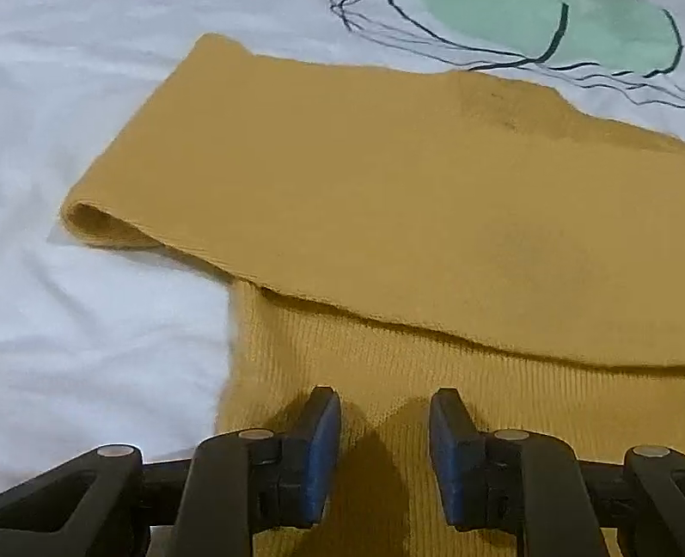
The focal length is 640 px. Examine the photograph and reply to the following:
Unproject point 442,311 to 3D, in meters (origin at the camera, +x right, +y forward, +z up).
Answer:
(0.026, 0.163, -0.009)

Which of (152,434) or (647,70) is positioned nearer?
(152,434)

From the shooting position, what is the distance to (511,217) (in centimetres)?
19.3

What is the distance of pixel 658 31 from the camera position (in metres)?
0.442

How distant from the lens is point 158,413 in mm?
145

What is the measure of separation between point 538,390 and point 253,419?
0.231ft

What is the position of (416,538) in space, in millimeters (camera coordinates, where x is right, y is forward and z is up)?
(14, 120, -52)

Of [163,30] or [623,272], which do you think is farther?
[163,30]

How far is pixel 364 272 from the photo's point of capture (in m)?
0.172

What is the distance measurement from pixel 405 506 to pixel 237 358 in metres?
0.058

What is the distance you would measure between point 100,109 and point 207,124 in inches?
2.82

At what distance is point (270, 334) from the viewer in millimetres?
161

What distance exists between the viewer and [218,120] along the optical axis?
8.68 inches

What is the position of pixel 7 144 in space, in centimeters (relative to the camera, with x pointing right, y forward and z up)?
(-13.6, 22.9, 5.3)

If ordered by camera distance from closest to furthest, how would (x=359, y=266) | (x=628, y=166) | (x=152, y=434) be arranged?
(x=152, y=434), (x=359, y=266), (x=628, y=166)

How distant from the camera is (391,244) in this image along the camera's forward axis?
0.178m

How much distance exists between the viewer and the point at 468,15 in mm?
430

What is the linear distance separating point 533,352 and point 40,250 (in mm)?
149

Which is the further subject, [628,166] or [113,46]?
[113,46]

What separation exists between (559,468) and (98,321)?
12.7cm

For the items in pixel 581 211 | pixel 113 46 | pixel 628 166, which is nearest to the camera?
pixel 581 211

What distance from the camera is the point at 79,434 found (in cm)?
13.7

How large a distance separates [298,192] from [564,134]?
0.147 m
